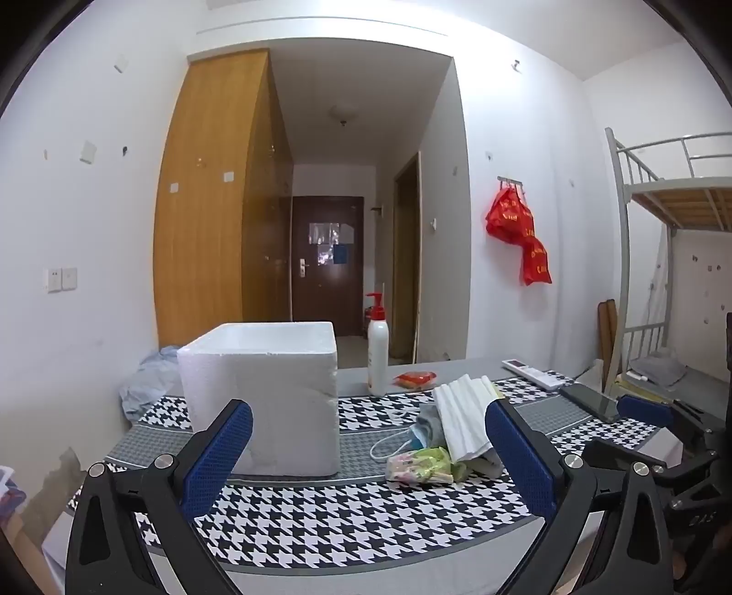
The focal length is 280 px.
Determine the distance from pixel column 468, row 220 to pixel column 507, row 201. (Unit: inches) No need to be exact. 11
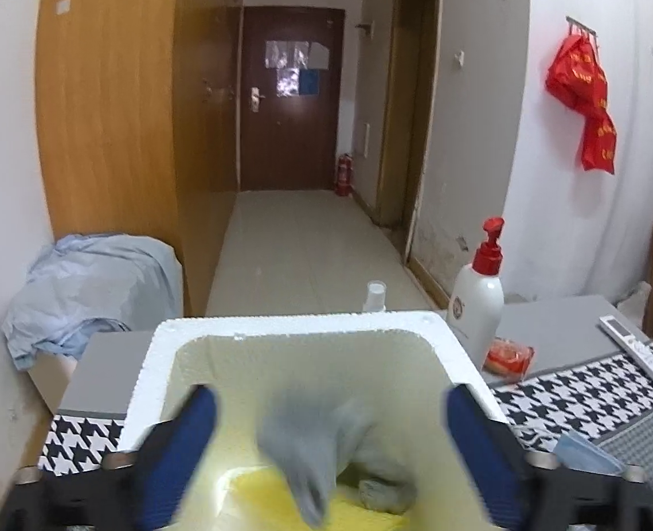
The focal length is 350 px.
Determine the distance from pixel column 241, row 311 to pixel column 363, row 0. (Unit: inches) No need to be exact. 130
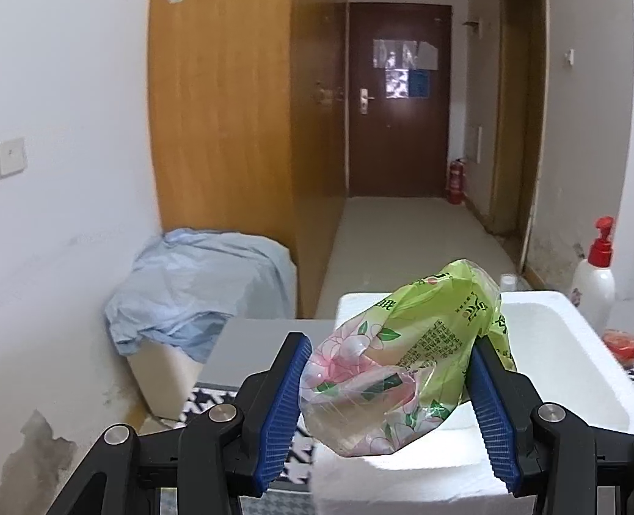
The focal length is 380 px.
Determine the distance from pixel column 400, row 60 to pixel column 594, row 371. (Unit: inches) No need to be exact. 148
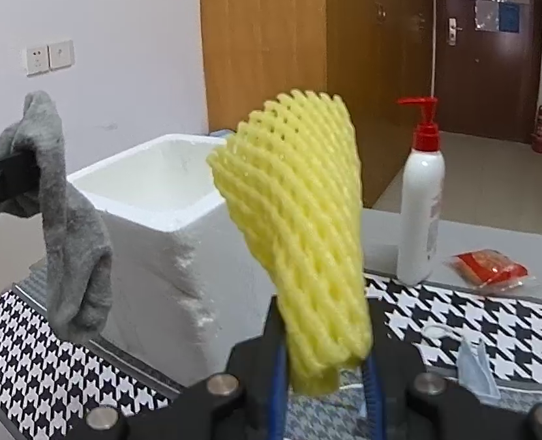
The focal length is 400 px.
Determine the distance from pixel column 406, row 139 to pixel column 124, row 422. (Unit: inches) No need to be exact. 117
